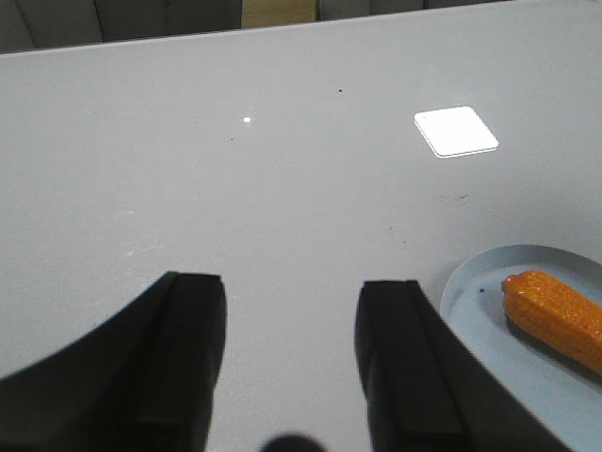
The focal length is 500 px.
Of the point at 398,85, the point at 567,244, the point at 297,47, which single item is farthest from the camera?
the point at 297,47

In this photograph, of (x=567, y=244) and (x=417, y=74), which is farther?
(x=417, y=74)

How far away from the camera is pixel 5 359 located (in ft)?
1.299

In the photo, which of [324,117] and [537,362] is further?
[324,117]

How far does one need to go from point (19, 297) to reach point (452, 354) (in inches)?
17.07

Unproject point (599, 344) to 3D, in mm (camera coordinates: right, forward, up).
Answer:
(214, 373, -84)

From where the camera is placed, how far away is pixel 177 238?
1.568 feet

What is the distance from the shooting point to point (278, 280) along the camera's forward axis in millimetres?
449

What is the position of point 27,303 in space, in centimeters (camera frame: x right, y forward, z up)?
(-22.8, 42.9, -6.4)

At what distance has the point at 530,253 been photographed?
1.505 ft

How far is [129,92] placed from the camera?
0.638m

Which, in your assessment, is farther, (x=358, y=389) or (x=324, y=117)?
(x=324, y=117)

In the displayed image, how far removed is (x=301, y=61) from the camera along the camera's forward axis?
2.279ft

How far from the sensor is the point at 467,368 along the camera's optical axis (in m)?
0.086

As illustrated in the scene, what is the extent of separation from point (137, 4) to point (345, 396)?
0.826 metres

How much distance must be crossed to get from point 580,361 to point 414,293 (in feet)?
1.113

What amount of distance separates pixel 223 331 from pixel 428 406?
5.3cm

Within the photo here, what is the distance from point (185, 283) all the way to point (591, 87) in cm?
71.3

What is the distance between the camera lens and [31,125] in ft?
1.927

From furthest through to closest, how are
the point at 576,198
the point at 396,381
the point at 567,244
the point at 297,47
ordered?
the point at 297,47, the point at 576,198, the point at 567,244, the point at 396,381

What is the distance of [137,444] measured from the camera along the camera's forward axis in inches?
3.07

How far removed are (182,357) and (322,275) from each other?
367 mm

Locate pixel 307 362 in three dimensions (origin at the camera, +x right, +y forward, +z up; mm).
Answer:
(5, 399, -105)
